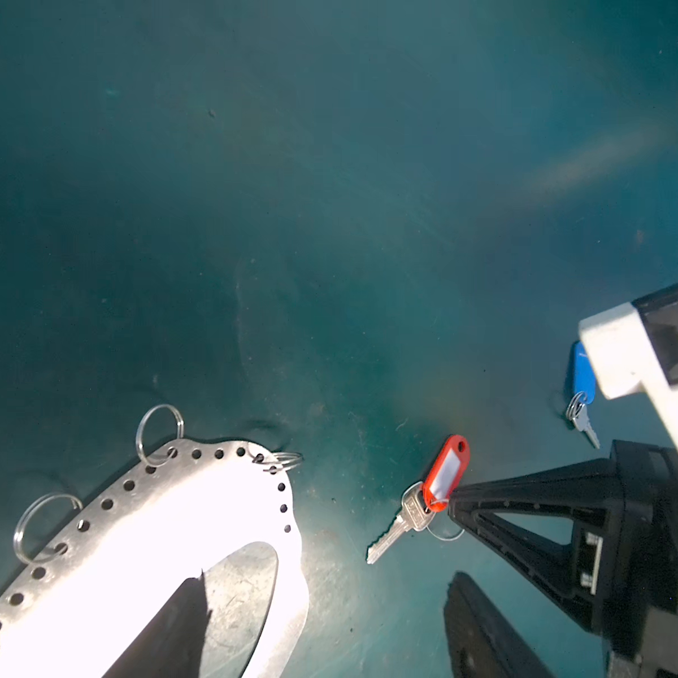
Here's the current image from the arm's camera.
Check whether the red-tagged key sits less than 3 in away from the jaw tips. Return a boolean.
false
Check whether the blue tag seen at x=582, y=385 sits less than 5 in away from the jaw tips. Return a boolean.
false
